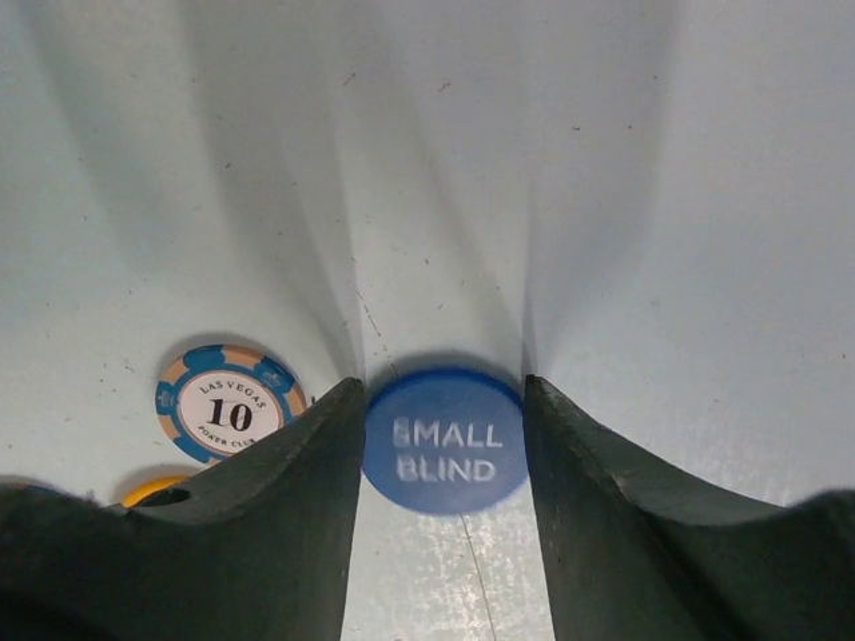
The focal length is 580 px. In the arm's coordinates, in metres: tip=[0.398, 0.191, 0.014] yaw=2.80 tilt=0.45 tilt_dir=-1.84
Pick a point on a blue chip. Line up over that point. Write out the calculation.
Blue chip: pixel (442, 460)
Where the gripper would land: (443, 388)
Error right in the image: about 0.001 m
Error up in the image: about -0.020 m
Image right, in the arm's axes = (cos(yaw), sin(yaw)) = (cos(2.80), sin(2.80)) = (-0.942, 0.335)
Image up, in the arm's axes = (-sin(yaw), cos(yaw)) = (-0.335, -0.942)
Move = error right * image right + error up * image up = 0.001 * (-0.942, 0.335) + (-0.020) * (-0.335, -0.942) = (0.006, 0.019) m
Goal = tip + move = (0.398, 0.191) + (0.006, 0.019) = (0.404, 0.210) m
Length of the move = sqrt(0.006^2 + 0.019^2) = 0.01992 m
Already lined up (within 0.02 m)? 0.01992 < 0.02, so yes
